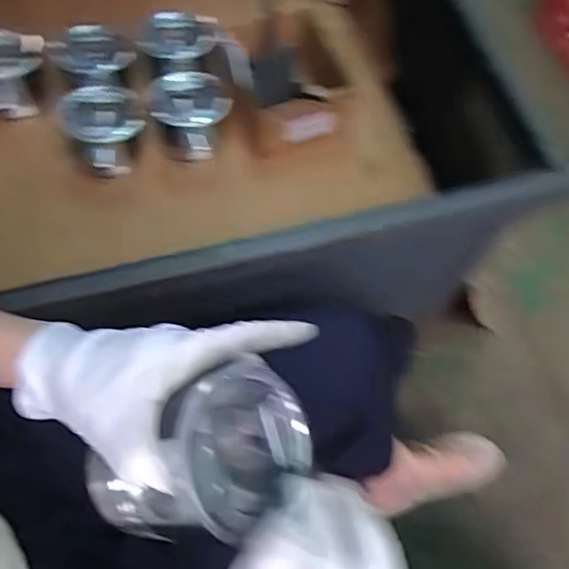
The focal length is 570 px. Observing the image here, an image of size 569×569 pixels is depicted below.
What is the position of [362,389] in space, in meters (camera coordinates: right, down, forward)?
(0.073, 0.098, 0.539)

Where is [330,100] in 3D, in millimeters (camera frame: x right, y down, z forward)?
(65, -262, 814)

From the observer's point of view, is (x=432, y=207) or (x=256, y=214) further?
(x=256, y=214)

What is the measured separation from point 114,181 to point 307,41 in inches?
14.43

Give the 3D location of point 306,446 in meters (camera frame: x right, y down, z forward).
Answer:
(0.014, 0.100, 0.355)

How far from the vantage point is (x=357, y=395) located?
0.543m

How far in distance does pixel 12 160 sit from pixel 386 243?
1.857 feet

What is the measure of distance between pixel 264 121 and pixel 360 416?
457 mm

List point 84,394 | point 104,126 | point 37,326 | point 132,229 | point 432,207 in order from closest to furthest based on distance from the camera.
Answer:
point 84,394
point 37,326
point 432,207
point 104,126
point 132,229

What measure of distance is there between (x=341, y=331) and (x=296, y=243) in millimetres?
99

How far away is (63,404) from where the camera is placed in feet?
1.068

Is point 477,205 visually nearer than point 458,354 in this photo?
Yes

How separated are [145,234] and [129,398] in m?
0.586

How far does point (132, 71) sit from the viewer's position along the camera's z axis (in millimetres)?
811

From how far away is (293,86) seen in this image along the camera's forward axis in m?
0.859

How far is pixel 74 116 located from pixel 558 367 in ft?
3.506

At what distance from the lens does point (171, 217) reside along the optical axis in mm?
865

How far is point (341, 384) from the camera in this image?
1.775 feet

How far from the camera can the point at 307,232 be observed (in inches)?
21.93

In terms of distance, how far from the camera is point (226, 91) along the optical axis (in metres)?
0.795

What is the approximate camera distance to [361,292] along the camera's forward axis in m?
0.596

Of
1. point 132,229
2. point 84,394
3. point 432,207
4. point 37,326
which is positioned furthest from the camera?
point 132,229

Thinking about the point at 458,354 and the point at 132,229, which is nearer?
the point at 132,229
